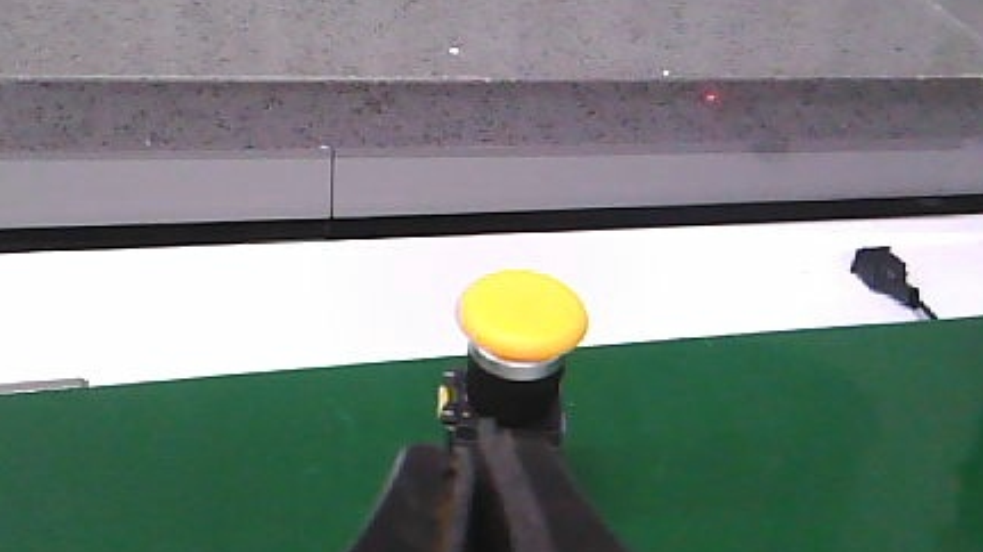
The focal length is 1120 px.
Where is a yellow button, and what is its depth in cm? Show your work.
Position in the image: (521, 315)
Edges: (459, 315), (587, 315)
Span in the image = 587 - 459 = 128 px
Real span ≈ 3.8 cm
Depth = focal length * real span / span in the image = 1120 * 3.8 / 128 = 33.2 cm
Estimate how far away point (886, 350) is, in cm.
43.5
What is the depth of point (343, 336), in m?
0.53
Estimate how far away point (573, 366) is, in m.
0.41
